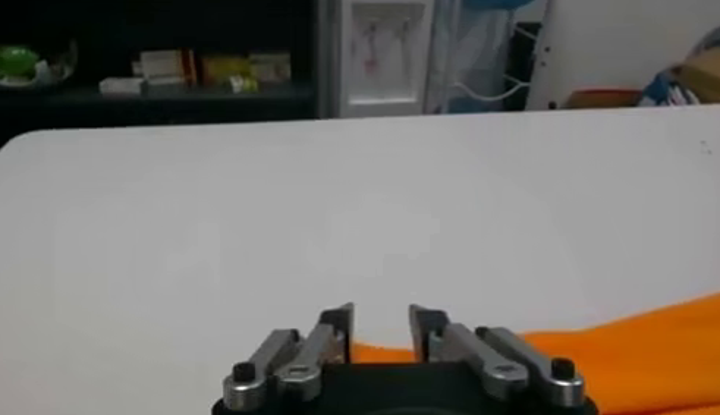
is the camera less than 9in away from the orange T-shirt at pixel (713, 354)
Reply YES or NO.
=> NO
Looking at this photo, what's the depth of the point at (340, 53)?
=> around 60.1in
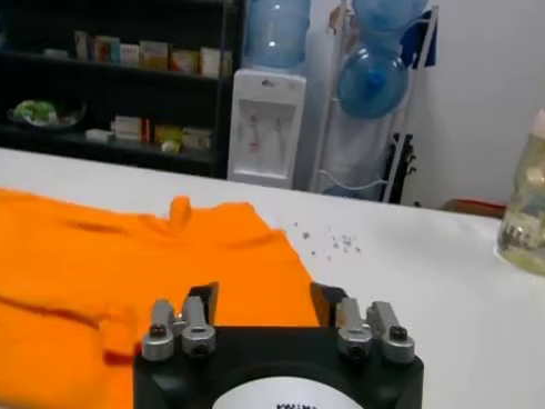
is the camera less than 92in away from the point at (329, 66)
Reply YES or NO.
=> YES
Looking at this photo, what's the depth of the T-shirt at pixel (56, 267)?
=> around 14.6in
